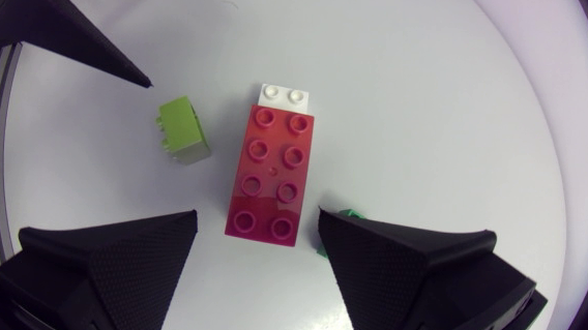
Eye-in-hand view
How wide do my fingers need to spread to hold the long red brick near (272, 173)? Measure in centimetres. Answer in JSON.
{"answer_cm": 3.3}
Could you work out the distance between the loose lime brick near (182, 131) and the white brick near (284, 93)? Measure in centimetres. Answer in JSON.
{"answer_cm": 6.8}
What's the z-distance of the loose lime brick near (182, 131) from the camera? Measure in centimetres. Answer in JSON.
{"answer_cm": 12.6}
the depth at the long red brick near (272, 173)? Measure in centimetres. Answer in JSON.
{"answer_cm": 11.2}
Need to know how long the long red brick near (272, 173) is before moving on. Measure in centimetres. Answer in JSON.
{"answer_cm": 6.4}
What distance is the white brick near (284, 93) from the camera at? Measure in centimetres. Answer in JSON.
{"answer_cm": 14.8}
